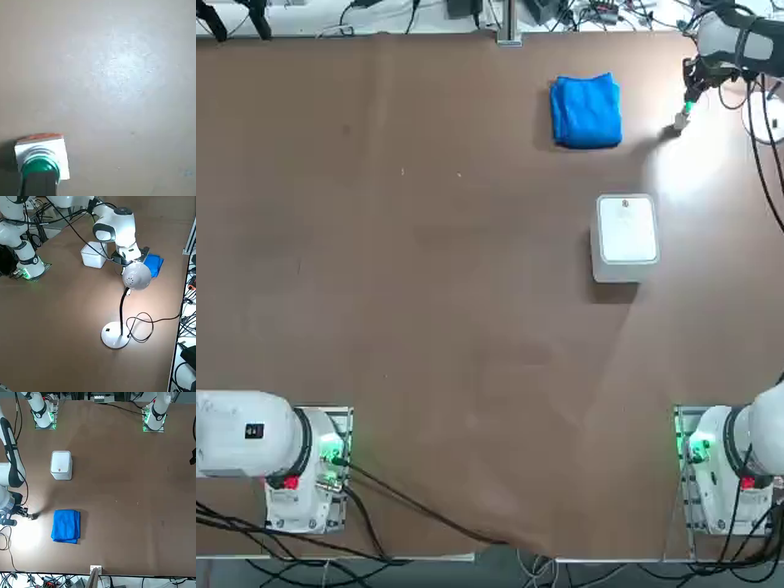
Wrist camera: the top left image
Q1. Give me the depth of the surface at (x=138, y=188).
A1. 279 mm.

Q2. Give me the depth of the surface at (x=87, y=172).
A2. 271 mm.

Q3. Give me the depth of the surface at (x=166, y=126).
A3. 279 mm.

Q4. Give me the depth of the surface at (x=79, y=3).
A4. 258 mm.

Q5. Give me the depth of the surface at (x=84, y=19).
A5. 260 mm.

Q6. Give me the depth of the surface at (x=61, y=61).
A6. 259 mm.

